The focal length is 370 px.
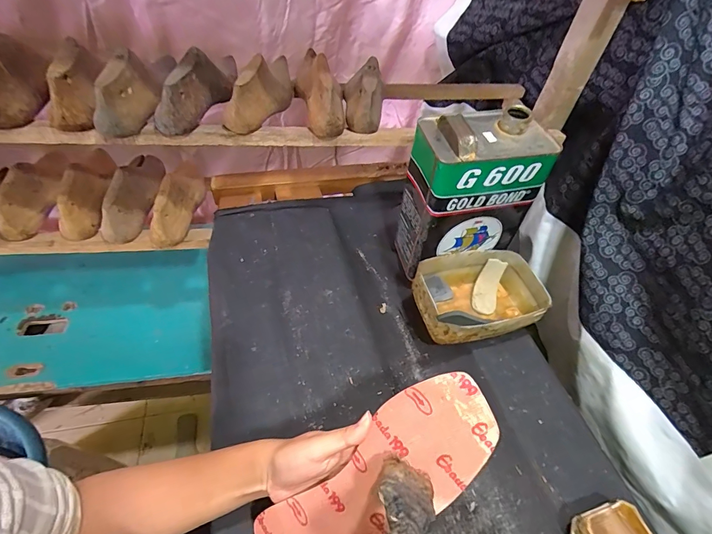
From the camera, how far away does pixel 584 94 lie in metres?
0.638

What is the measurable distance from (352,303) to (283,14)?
660 millimetres

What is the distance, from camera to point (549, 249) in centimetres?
76.6

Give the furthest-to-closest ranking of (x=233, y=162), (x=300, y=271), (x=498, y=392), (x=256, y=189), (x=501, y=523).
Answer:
(x=233, y=162) → (x=256, y=189) → (x=300, y=271) → (x=498, y=392) → (x=501, y=523)

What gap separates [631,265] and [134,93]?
0.775 metres

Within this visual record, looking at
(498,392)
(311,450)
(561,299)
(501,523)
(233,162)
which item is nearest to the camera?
(311,450)

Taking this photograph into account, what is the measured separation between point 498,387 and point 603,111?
488mm

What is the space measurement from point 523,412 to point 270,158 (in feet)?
2.792

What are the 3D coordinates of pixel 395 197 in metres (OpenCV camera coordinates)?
(0.077, -0.137, 0.738)

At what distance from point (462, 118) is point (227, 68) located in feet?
1.382

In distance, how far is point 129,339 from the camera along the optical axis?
30.51 inches

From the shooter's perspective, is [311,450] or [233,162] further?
[233,162]

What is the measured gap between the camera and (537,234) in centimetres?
76.8

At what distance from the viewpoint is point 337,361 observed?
51.3 centimetres

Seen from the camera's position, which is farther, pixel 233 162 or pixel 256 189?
pixel 233 162

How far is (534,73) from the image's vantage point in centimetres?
72.5

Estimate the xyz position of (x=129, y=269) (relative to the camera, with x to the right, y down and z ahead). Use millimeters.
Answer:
(-544, 6, 899)

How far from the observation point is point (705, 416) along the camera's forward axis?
506 mm

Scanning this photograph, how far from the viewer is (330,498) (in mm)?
319

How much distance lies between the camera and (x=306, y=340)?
0.531 m

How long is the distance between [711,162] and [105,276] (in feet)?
3.670

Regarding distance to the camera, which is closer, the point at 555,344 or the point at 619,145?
the point at 619,145

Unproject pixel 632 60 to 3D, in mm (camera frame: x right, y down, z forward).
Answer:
(416, -311, 561)
